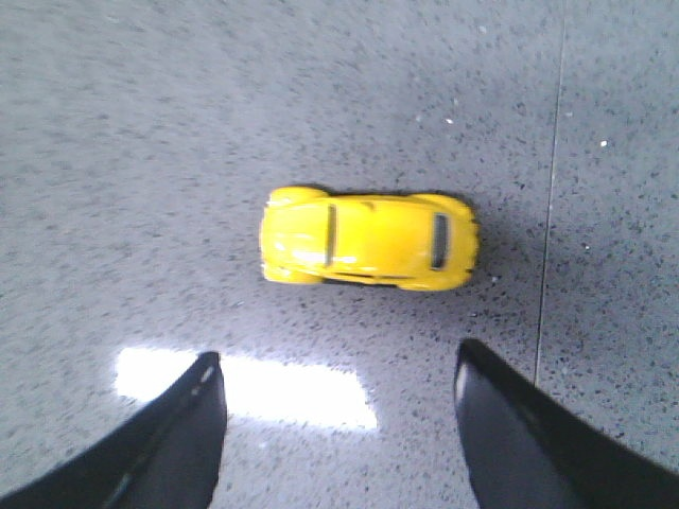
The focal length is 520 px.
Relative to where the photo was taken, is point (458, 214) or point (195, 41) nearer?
point (458, 214)

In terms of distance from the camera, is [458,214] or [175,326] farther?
[175,326]

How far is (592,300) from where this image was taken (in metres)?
0.262

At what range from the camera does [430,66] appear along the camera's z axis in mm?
273

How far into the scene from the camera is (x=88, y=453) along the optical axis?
0.250 feet

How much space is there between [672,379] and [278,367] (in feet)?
0.636

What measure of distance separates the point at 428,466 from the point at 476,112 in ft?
0.590

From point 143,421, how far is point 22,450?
245mm

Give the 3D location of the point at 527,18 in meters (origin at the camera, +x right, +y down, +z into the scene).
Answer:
(0.098, -0.115, 0.271)

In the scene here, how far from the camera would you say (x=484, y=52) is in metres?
0.271

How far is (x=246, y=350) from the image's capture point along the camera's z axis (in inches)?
10.63

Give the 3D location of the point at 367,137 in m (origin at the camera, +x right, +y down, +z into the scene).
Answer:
(0.016, -0.055, 0.273)

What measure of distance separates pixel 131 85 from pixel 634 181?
26.5cm

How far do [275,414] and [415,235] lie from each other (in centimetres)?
11.9

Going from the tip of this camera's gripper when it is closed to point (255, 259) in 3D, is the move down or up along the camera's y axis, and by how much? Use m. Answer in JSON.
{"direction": "up", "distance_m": 0.023}

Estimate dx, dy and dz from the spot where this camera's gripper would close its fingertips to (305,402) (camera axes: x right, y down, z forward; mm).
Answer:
(-19, 50, 150)

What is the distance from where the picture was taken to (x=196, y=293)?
273mm

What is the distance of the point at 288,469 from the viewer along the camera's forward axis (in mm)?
266

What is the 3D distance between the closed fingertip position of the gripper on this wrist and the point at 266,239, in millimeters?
137

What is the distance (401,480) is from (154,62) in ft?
0.826

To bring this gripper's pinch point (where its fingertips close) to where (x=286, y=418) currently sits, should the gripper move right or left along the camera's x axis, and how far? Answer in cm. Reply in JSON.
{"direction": "left", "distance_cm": 2.8}

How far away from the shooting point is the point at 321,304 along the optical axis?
269 millimetres

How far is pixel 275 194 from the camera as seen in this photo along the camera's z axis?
26.9 cm

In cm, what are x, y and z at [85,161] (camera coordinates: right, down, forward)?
(-13.4, -4.3, 28.0)

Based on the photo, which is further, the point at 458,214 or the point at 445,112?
the point at 445,112
